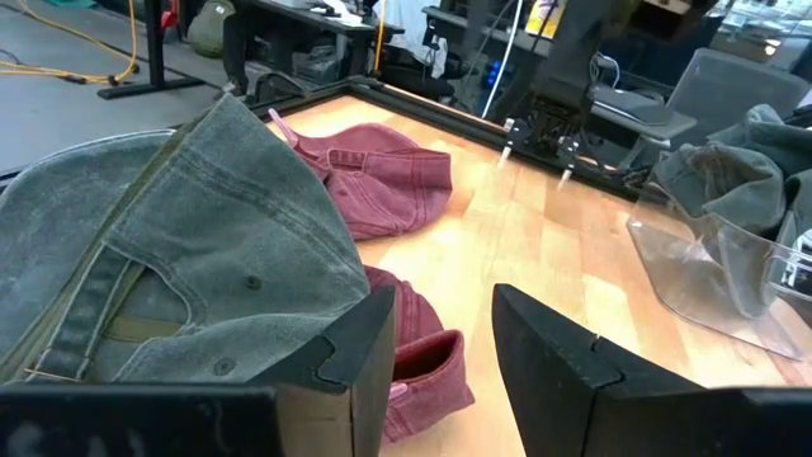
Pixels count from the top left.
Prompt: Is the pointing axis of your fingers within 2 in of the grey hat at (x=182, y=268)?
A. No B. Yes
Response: A

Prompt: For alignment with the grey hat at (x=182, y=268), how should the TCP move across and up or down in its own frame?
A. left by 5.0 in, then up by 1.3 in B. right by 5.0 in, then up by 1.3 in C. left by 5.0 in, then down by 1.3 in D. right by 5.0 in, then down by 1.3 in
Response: C

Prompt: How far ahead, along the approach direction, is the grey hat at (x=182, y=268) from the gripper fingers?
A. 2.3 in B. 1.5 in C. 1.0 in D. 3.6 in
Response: D

